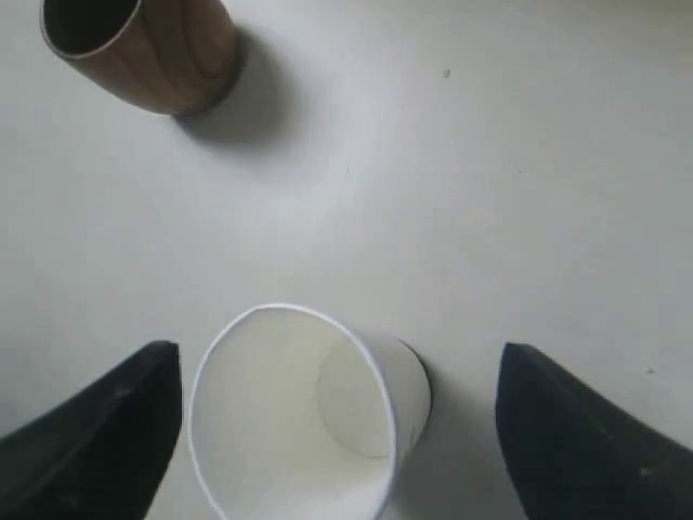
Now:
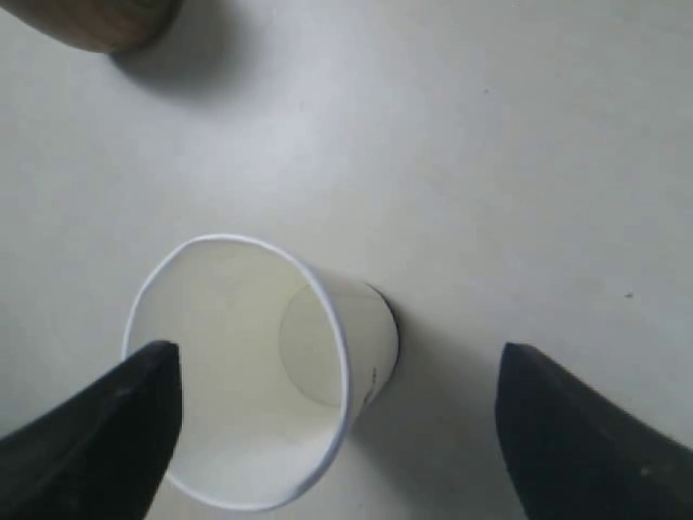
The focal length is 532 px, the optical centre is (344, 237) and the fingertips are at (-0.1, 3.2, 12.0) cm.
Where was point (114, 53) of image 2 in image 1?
[179, 116]
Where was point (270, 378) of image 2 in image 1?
[311, 431]
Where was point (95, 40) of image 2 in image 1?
[162, 105]
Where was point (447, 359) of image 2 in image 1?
[476, 419]
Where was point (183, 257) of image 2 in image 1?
[245, 324]
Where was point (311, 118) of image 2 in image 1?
[355, 182]
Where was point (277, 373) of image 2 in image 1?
[317, 425]
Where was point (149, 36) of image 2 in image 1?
[212, 102]
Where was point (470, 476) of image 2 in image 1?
out of view
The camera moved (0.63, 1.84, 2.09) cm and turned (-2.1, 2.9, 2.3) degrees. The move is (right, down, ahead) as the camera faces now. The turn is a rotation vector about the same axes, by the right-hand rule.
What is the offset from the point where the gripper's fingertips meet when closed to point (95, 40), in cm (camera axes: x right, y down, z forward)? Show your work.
Same point in image 1: (162, 105)
Lens distortion: small
Without the rotation = (162, 105) rotated by (2.1, -2.9, -2.3) degrees = (124, 90)
Shift in y = 90 − 40 = 50 px
Pixels from centre = 90 − 237 = -147 px
Depth = (focal length × move down − pixels from centre × move ahead) / shift = (532 × 1.84 − (-147) × 2.09) / 50 = (978.88 − (-307.23)) / 50 = 1286.11 / 50 = 25.7 cm
Right of the camera ≈ -11.9 cm
Down from the camera ≈ -9.4 cm
Offset = (right, down, depth) − fingertips = (-11.9, -9.4, 25.7) − (-0.1, 3.2, 12.0) = (-11.8, -12.6, 13.7) cm
Is that point where the fingertips would close? no
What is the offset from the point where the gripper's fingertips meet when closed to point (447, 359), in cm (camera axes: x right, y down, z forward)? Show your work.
Same point in image 1: (476, 419)
Lens distortion: small
Without the rotation = (476, 419) rotated by (2.1, -2.9, -2.3) degrees = (453, 391)
Shift in y = 391 − 359 = 32 px
Pixels from centre = 391 − 237 = 154 px
Depth = (focal length × move down − pixels from centre × move ahead) / shift = (532 × 1.84 − 154 × 2.09) / 32 = (978.88 − 321.86) / 32 = 657.02 / 32 = 20.5 cm
Right of the camera = (x − centre x) × depth / focal length = (447 − 344) × 20.5 / 532 = 4.0 cm
Down from the camera = (y − centre y) × depth / focal length = (359 − 237) × 20.5 / 532 = 4.7 cm
Offset = (right, down, depth) − fingertips = (4.0, 4.7, 20.5) − (-0.1, 3.2, 12.0) = (4.1, 1.5, 8.5) cm
Is that point where the fingertips would close? no
